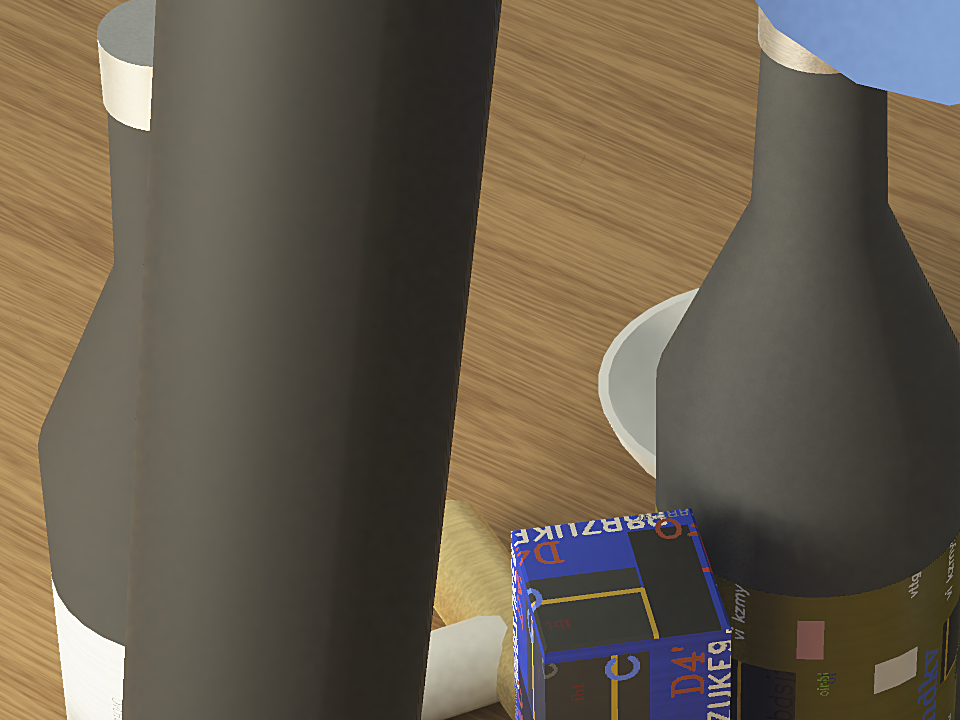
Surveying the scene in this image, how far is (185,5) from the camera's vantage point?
0.72 metres

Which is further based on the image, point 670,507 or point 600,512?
point 600,512

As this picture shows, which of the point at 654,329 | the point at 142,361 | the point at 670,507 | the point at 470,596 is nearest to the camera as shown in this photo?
the point at 142,361

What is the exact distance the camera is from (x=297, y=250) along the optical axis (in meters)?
0.74

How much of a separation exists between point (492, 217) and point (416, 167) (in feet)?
2.19

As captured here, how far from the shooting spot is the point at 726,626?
0.97m

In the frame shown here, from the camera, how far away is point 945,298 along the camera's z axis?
1.36m

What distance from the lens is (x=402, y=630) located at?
2.670 feet

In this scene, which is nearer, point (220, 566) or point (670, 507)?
point (220, 566)

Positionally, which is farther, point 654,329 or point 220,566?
point 654,329

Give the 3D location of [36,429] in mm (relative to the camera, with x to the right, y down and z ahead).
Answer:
(-137, 21, 1318)

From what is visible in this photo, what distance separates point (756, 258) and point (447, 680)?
9.56 inches

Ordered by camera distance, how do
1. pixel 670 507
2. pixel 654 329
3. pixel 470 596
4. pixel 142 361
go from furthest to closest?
pixel 654 329
pixel 470 596
pixel 670 507
pixel 142 361

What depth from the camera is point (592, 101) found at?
1454 mm

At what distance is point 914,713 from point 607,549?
10.8 cm

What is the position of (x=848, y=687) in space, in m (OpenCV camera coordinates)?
(0.089, 0.079, 1.034)

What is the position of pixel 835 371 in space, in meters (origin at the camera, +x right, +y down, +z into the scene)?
(0.082, 0.003, 0.988)

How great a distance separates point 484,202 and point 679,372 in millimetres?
403

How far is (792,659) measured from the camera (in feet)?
3.37

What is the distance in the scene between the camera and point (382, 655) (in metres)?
0.81

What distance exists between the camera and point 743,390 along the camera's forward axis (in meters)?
0.99

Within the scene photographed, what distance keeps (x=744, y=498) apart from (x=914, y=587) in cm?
5.2

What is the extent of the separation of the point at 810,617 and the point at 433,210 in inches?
11.96
